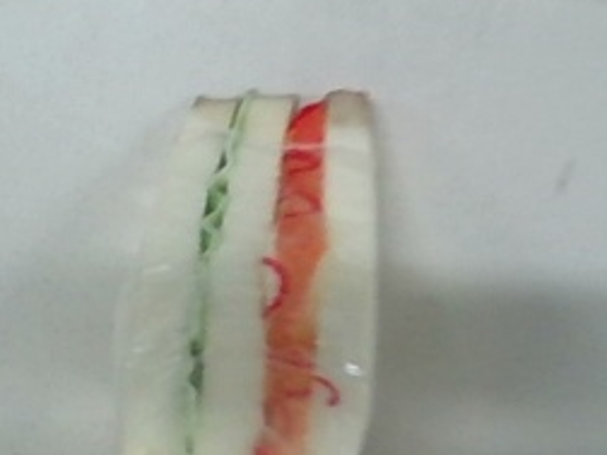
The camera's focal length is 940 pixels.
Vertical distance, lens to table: 24 cm
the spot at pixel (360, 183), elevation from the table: 3 cm
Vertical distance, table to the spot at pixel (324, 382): 6 cm
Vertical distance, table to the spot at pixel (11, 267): 0 cm
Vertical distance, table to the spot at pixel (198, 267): 5 cm
